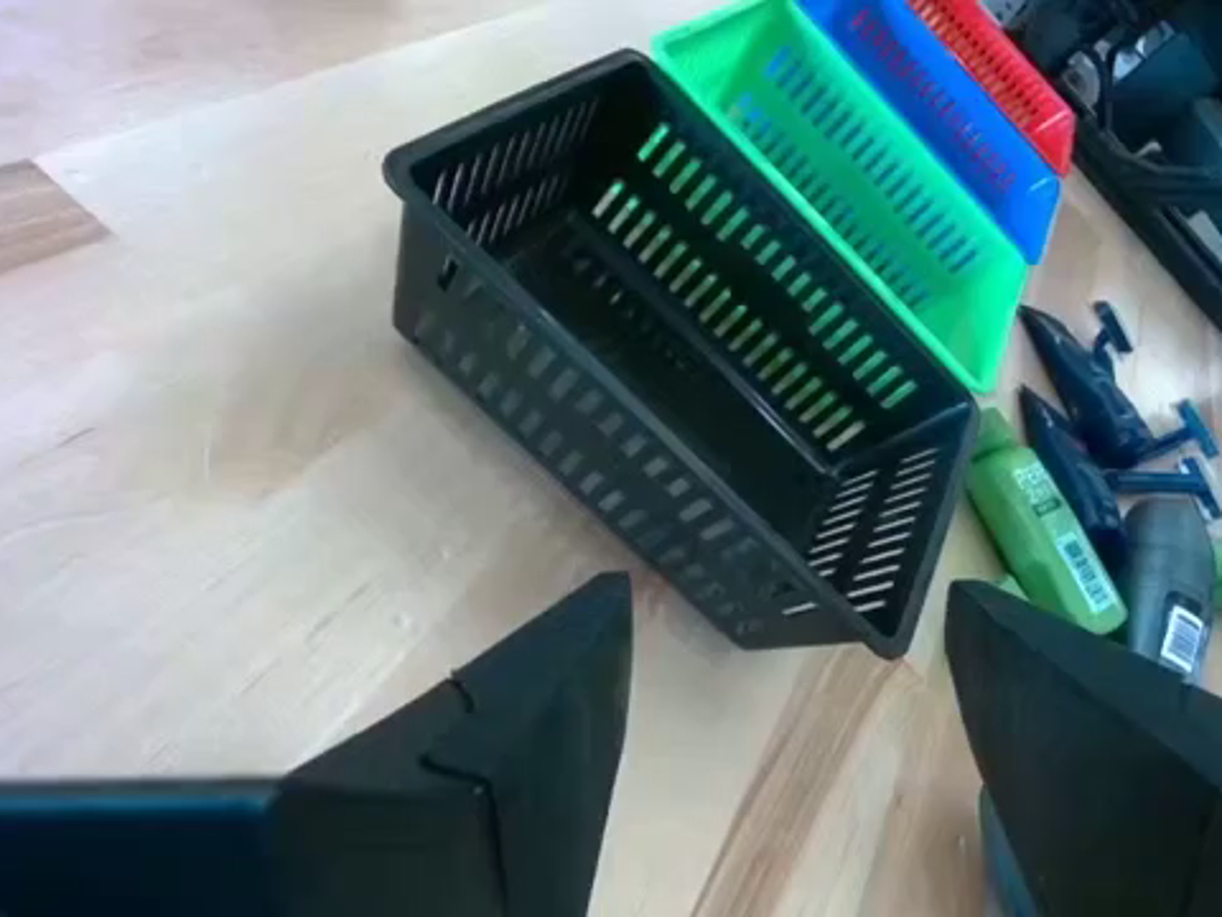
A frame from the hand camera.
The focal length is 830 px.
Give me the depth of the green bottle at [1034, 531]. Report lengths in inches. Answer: 12.3 in
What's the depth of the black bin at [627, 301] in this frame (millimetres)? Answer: 279 mm
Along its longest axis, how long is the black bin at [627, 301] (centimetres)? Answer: 16.0 cm
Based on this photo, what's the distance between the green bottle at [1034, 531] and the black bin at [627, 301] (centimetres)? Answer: 17.4 cm
